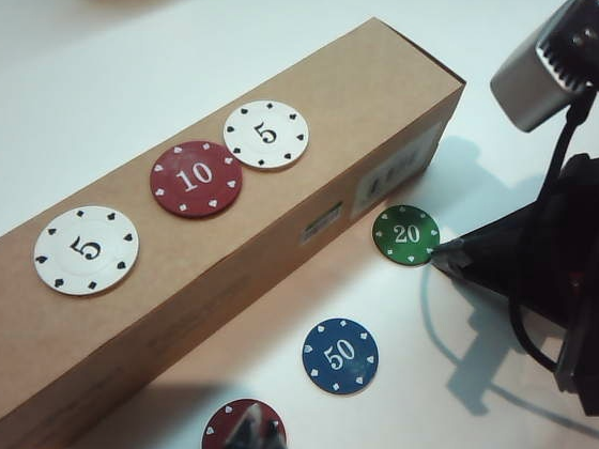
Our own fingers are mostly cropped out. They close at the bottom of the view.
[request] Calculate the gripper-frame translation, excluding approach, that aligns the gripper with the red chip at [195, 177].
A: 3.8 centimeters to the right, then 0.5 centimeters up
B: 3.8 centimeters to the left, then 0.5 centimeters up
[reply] B
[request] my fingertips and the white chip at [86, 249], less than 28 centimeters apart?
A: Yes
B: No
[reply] A
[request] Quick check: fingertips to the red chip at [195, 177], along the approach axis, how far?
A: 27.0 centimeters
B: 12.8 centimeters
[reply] B
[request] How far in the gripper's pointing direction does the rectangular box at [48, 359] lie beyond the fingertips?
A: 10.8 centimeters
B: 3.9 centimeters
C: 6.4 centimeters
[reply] C
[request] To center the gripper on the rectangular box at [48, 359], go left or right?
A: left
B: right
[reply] A
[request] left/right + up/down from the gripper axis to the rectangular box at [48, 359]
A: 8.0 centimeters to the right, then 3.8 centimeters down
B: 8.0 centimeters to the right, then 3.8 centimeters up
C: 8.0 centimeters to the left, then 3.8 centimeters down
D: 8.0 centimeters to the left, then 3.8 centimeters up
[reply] C
